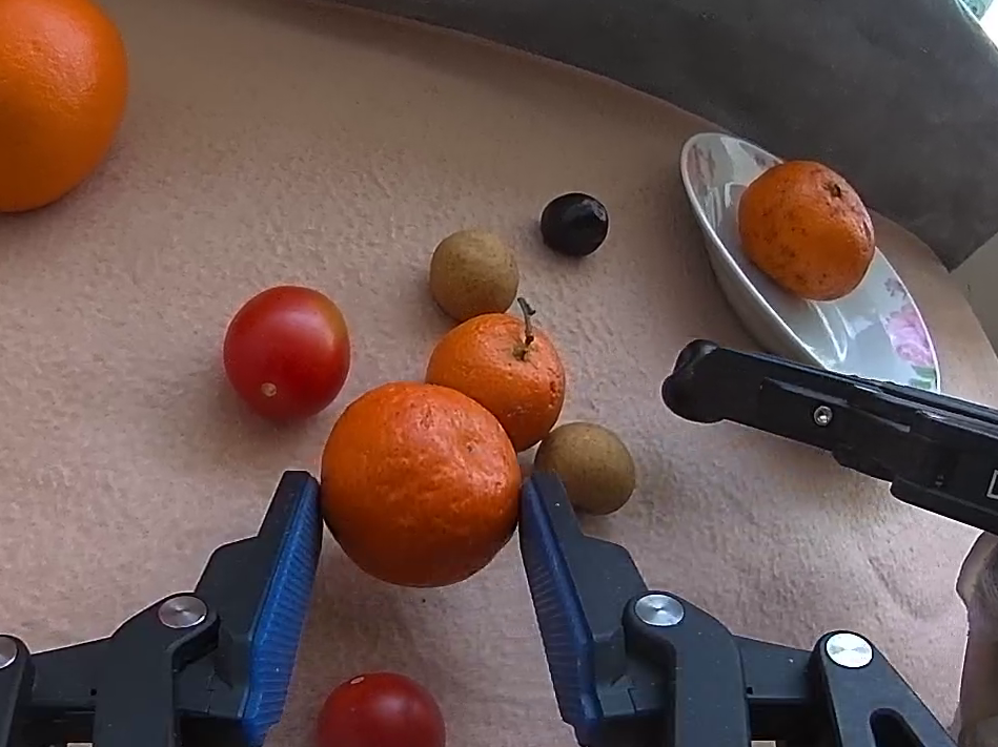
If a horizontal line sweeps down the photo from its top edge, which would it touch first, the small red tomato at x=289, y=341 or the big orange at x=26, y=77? the big orange
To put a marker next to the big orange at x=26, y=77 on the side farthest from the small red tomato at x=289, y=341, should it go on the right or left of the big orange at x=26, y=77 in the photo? left
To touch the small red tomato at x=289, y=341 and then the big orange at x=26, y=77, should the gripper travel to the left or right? left
